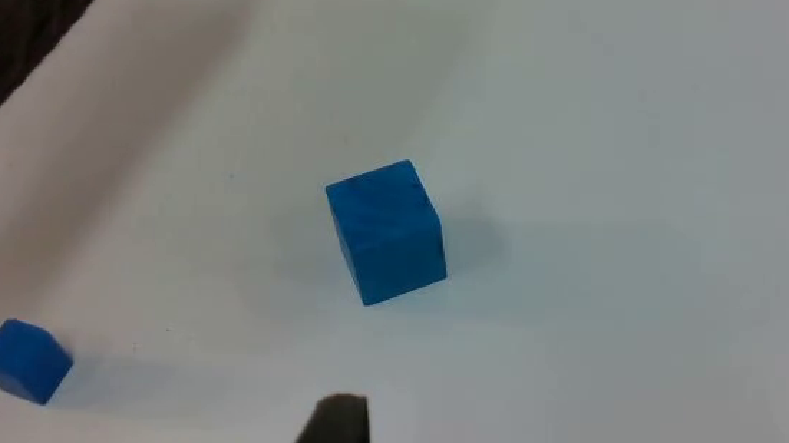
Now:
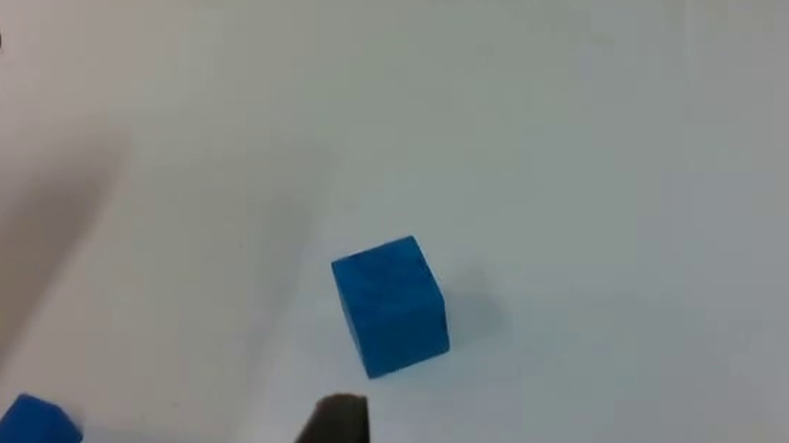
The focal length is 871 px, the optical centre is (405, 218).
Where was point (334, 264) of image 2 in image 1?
[329, 188]
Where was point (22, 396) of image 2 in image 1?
[10, 320]
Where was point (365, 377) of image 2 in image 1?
[360, 304]
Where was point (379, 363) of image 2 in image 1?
[374, 290]
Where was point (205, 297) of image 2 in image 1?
[197, 225]
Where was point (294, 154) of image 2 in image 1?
[287, 81]
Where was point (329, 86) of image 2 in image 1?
[323, 12]
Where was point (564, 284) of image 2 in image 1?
[564, 211]
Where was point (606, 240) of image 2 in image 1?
[607, 166]
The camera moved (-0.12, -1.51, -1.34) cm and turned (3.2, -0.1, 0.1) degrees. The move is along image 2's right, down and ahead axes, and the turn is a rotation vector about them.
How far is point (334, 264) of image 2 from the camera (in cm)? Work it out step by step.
Match in image 1: (329, 188)
Lens distortion: small
Without the rotation = (329, 188) rotated by (-3.2, 0.1, -0.1) degrees = (331, 237)
Disparity in y = 237 - 264 = -27 px
Pixels from centre = 237 - 218 = 19 px
Depth = (focal length · move down - pixels from centre · move ahead) / disparity = (871 · (-1.51) - 19 · (-1.34)) / (-27) = (-1315.21 - (-25.46)) / (-27) = -1289.75 / (-27) = 47.8 cm
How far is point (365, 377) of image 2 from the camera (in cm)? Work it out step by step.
Match in image 1: (360, 304)
Lens distortion: small
Without the rotation = (360, 304) rotated by (-3.2, 0.1, -0.1) degrees = (361, 354)
Disparity in y = 354 - 377 = -23 px
Pixels from centre = 354 - 218 = 136 px
Depth = (focal length · move down - pixels from centre · move ahead) / disparity = (871 · (-1.51) - 136 · (-1.34)) / (-23) = (-1315.21 - (-182.24)) / (-23) = -1132.97 / (-23) = 49.3 cm
